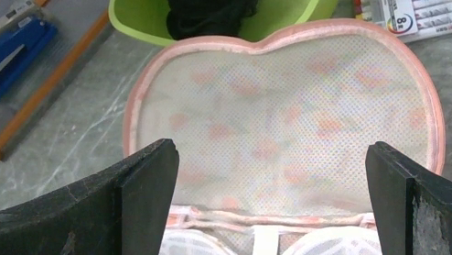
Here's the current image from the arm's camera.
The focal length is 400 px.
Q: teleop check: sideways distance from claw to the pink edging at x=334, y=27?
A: right 4.7 cm
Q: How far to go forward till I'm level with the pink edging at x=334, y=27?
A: about 18.9 cm
